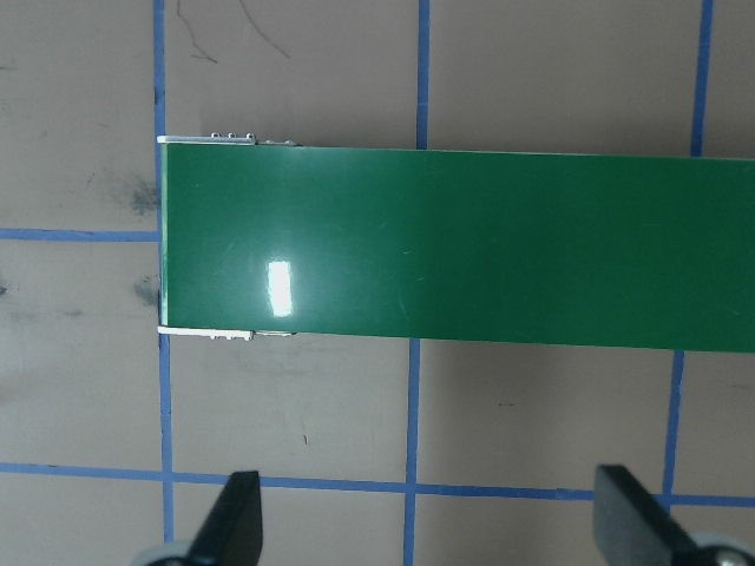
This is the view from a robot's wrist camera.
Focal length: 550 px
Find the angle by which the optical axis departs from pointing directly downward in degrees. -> 7°
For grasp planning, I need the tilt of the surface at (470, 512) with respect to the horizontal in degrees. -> 0°
